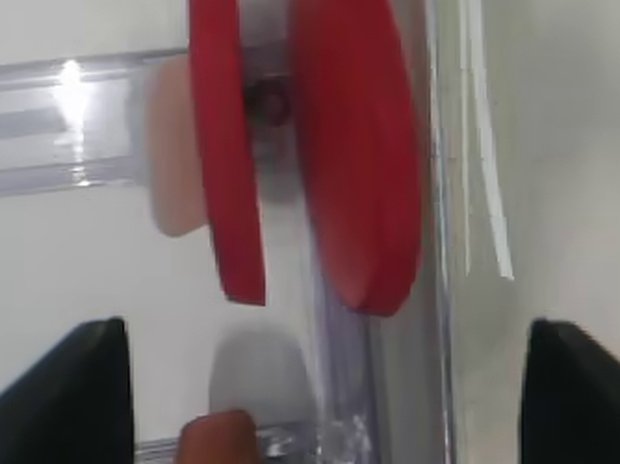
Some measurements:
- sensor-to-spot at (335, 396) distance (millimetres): 274
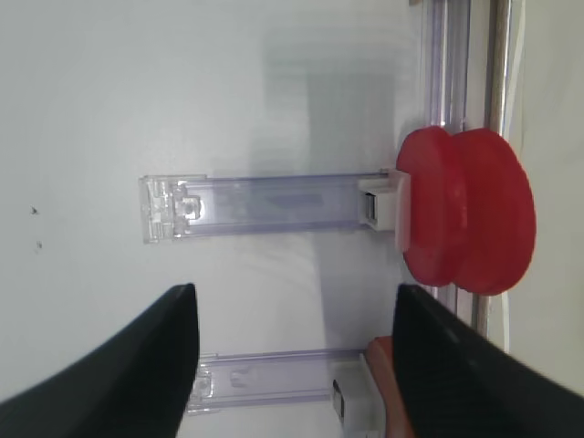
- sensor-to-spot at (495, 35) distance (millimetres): 257
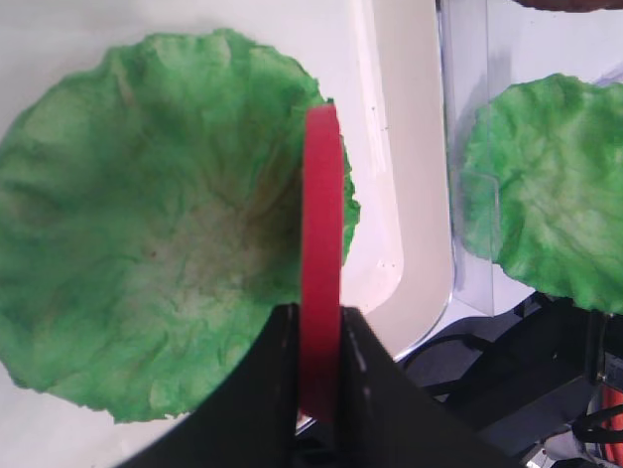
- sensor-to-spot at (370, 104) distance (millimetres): 196
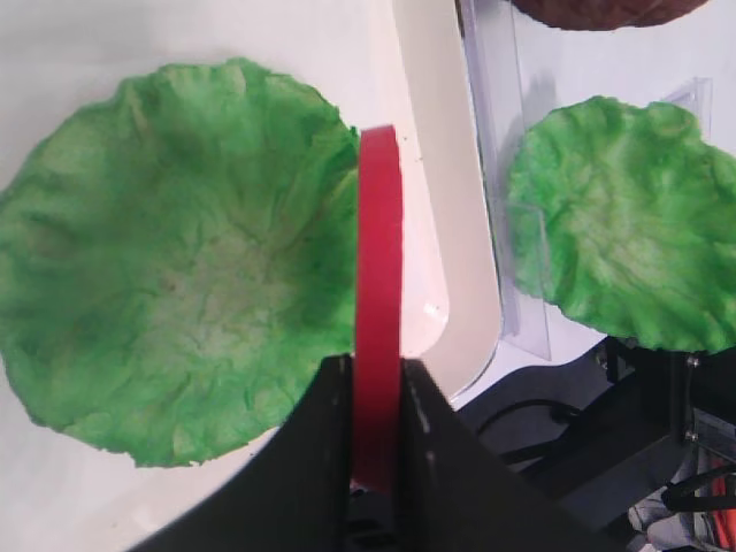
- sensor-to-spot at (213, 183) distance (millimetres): 162
